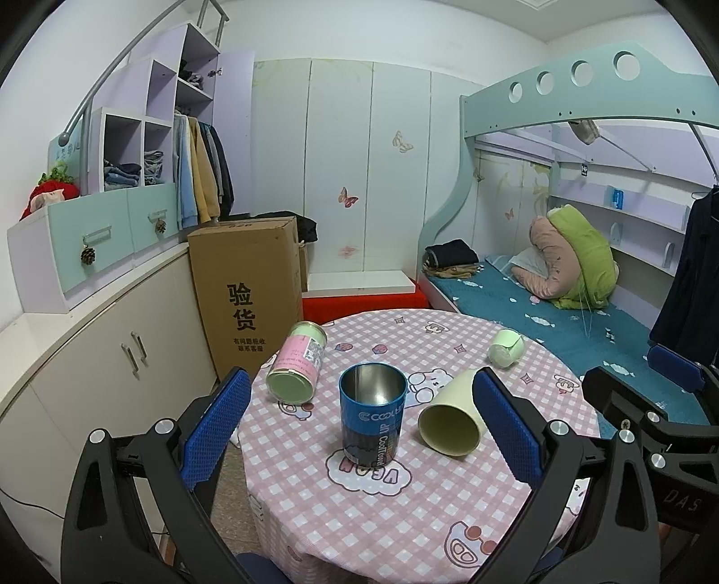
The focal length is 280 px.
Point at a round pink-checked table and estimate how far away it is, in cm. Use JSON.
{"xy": [405, 517], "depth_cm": 21.1}
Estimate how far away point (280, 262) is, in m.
1.070
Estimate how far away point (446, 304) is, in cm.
147.3
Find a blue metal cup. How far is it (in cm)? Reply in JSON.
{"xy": [372, 420], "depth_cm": 23.6}
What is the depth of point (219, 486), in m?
0.787
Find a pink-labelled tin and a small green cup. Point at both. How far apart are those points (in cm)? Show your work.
Pink-labelled tin: pixel (298, 366), depth ≈ 35.6 cm
Small green cup: pixel (507, 347), depth ≈ 41.3 cm
Difference across the image ≈ 33.0 cm
Depth difference = 41.3 − 35.6 = 5.7 cm
Total distance = √(difference across the image² + depth difference²) = √(33.0² + 5.7²) = 33.5 cm
